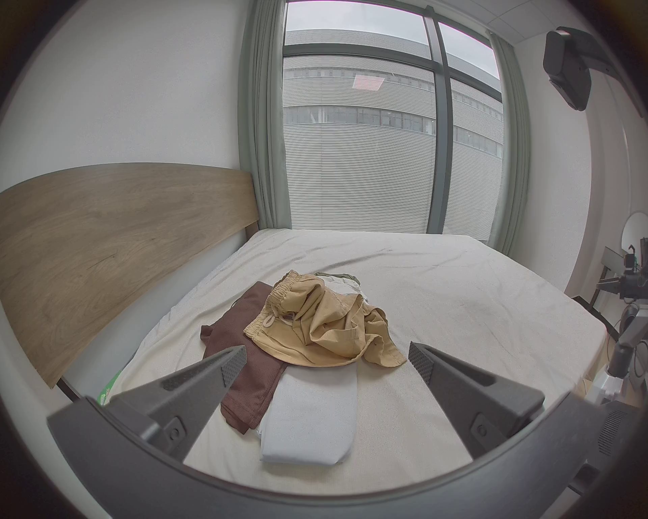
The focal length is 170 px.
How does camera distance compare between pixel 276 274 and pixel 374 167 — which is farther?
pixel 374 167

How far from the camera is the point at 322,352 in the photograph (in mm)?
328

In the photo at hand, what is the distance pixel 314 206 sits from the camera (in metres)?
1.468

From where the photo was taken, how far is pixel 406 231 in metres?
1.550

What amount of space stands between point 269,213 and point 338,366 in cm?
128.0

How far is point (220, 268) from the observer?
2.409 ft

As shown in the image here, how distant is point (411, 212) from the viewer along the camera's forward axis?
148.9 centimetres

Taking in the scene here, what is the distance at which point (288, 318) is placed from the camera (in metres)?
0.391

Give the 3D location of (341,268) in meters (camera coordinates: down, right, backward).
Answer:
(0.043, 0.083, -0.767)

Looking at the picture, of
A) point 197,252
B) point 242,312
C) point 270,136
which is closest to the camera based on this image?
point 242,312

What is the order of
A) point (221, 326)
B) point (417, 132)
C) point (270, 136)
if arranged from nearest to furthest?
point (221, 326) < point (270, 136) < point (417, 132)

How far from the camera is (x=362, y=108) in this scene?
1156 millimetres

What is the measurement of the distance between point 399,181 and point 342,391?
158.5cm

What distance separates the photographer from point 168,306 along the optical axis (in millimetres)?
482

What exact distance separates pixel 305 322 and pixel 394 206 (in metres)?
1.433

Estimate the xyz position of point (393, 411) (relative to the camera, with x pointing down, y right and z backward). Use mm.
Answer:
(282, 131, -244)

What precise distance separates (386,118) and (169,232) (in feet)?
5.525

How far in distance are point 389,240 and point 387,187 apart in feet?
1.841

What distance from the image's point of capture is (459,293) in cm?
57.2

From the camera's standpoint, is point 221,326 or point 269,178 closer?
point 221,326

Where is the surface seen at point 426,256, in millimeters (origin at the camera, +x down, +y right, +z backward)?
(-15, 589, -903)

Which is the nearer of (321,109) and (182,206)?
(182,206)

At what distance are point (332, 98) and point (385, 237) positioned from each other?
1.235 metres
